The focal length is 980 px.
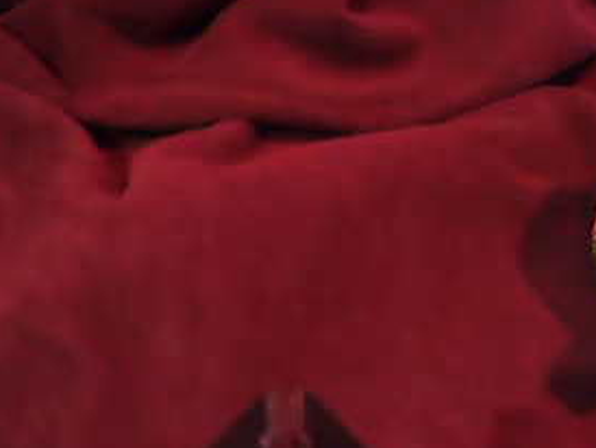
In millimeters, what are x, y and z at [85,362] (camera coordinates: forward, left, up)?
(287, 63, -41)

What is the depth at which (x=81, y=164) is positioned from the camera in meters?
0.325

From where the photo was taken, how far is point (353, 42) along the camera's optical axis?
14.75 inches

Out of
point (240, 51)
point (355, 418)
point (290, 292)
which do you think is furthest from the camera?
point (240, 51)

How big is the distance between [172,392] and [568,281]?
141mm

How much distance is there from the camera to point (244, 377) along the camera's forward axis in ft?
0.967

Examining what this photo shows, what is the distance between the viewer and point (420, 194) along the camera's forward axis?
347 mm

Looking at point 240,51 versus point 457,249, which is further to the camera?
point 240,51

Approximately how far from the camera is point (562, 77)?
1.321 feet

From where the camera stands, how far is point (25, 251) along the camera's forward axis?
0.310m

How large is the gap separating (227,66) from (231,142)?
0.033m

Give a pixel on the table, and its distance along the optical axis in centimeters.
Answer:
(44,329), 29.2 centimeters

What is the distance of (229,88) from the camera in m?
0.358

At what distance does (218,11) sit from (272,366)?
0.149 meters

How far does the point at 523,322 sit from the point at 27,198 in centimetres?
16.8

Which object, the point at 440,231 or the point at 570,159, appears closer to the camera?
the point at 440,231

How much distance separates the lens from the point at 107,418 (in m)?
0.277

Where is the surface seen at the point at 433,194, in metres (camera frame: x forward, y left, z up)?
(0.348, -0.048, 0.010)
